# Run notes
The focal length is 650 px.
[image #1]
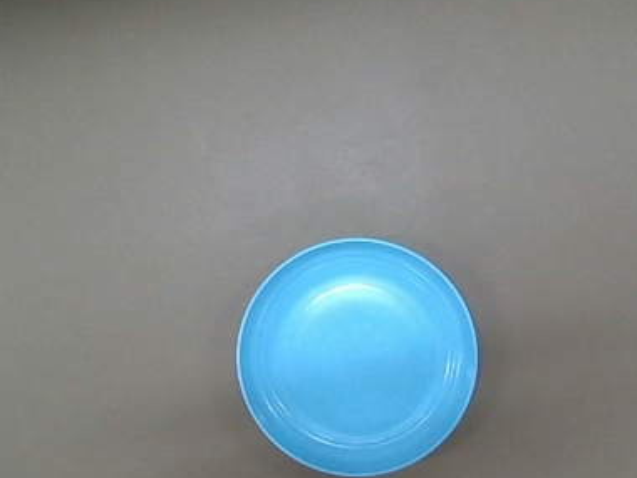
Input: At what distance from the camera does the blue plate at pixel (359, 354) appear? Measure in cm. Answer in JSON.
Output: {"value_cm": 54.5}
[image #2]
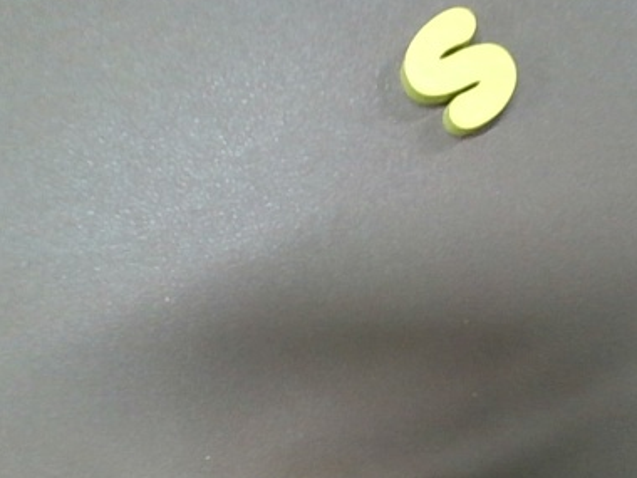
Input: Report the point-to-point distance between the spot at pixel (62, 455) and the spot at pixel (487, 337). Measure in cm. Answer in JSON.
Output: {"value_cm": 10.1}
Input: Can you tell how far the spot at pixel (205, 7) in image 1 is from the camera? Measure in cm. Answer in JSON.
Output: {"value_cm": 56.5}
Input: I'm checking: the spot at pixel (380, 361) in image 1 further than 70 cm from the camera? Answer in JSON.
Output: {"value": false}
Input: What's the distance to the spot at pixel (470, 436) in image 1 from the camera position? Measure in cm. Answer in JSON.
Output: {"value_cm": 54.4}
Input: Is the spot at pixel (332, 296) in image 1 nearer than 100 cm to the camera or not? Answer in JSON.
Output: {"value": true}
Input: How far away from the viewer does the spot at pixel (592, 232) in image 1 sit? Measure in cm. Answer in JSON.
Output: {"value_cm": 54.2}
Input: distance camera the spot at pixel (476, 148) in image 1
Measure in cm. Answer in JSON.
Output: {"value_cm": 54.9}
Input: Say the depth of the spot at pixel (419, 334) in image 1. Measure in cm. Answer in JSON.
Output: {"value_cm": 54.2}
